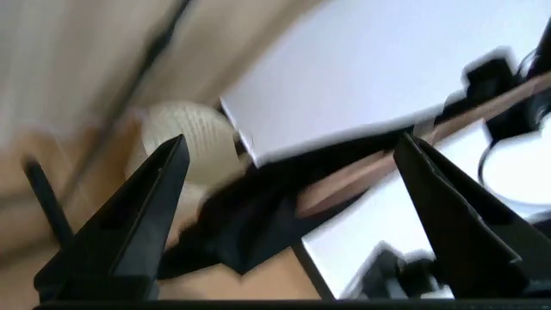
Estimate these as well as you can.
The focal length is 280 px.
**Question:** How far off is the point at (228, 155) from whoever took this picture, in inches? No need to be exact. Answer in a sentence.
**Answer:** The distance between the lens and the point at (228, 155) is 51 in.

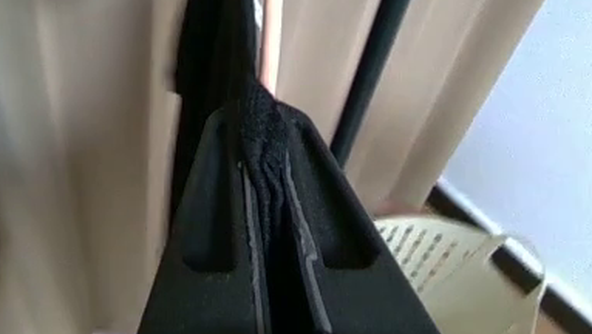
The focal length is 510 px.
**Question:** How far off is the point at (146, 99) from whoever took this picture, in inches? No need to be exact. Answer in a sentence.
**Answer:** The distance between the lens and the point at (146, 99) is 25 in.

